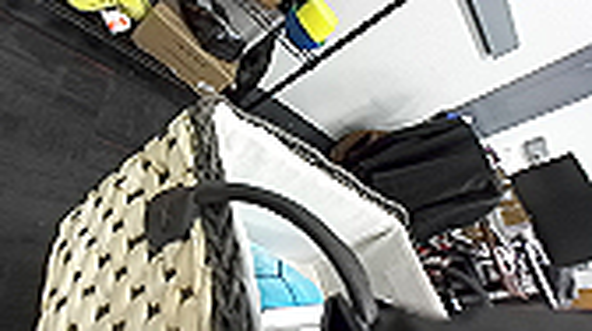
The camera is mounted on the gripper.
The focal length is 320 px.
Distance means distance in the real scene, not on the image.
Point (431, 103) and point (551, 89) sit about 2.4 feet from each other.
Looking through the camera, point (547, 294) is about 7.2 feet away.
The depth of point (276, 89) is 4.0 feet.
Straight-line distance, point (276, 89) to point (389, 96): 3.1 feet.
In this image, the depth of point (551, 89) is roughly 6.4 feet.
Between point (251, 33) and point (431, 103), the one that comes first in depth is point (251, 33).
